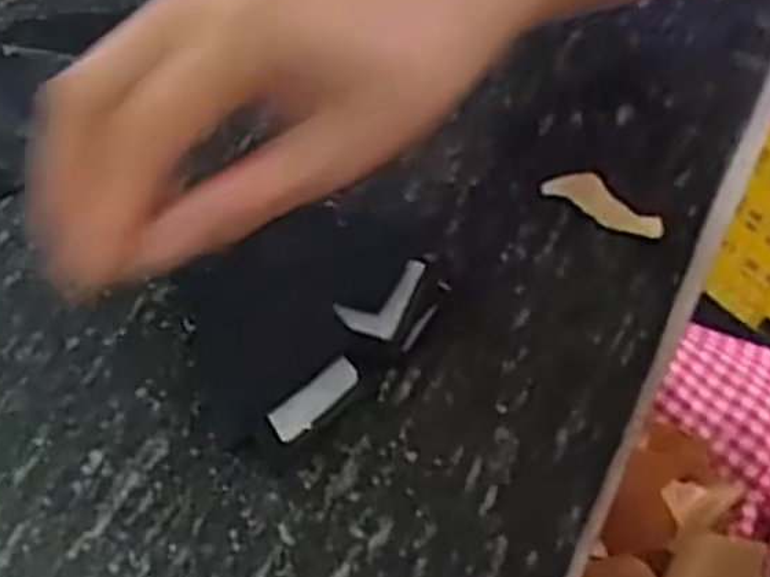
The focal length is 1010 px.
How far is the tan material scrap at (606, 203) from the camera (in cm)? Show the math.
Opposite edges: (553, 177), (663, 235)
Real span ≈ 4.9 cm
Span in the image = √((663 − 553)² + (235 − 177)²) = 124 px
Distance = focal length × real span ÷ span in the image = 1010 × 4.9 ÷ 124 = 39.9 cm
